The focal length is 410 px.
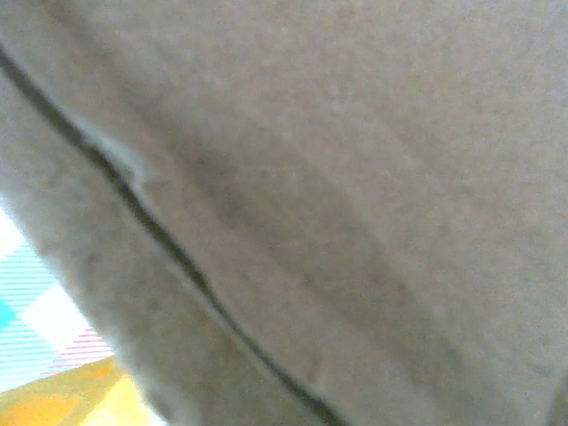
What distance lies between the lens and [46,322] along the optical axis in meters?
0.65

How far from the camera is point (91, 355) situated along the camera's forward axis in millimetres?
658

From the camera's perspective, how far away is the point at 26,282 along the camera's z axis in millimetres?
660

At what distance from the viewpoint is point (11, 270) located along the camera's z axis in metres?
0.66

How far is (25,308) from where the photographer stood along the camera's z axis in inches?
25.53

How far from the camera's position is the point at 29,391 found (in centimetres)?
7.1

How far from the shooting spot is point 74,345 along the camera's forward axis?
0.66 meters

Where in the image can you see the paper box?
(351, 172)
